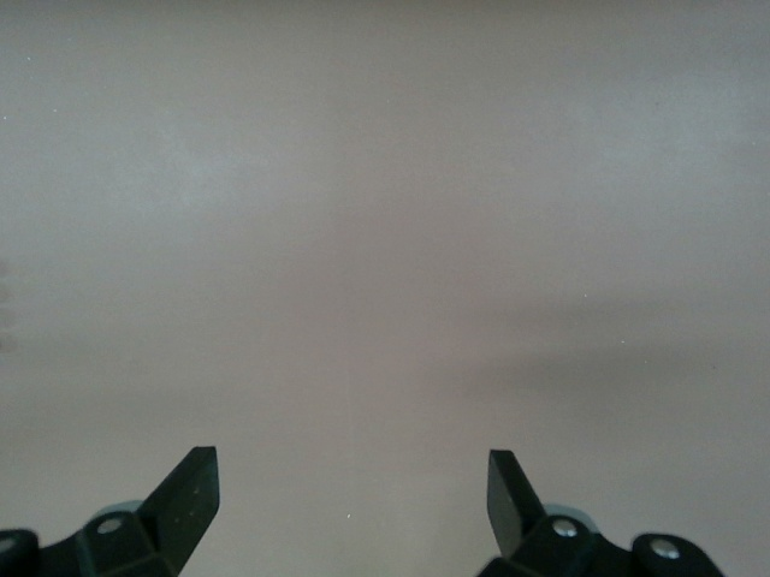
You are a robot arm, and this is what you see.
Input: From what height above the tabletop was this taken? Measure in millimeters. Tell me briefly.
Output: It's 567 mm up.
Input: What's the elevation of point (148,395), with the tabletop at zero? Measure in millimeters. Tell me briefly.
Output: Its height is 0 mm.
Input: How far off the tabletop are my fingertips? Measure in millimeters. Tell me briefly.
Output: The tips are 414 mm up.
